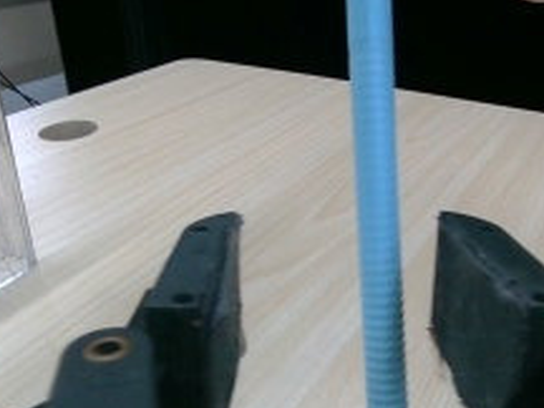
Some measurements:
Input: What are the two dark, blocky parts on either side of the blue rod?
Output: They are the fingers of the gripper.
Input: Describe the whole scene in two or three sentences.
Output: A light blue, ribbed rod stands out between two dark gripper fingers above a pale wood-grain table. Part of a clear, transparent object shows at the left edge, and there is a round hole toward the table's far left corner. The background behind the table is mostly black.
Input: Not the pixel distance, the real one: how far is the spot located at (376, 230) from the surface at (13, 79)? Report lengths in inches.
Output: 69.9
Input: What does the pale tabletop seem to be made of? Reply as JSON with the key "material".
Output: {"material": "wood or wood-look laminate"}
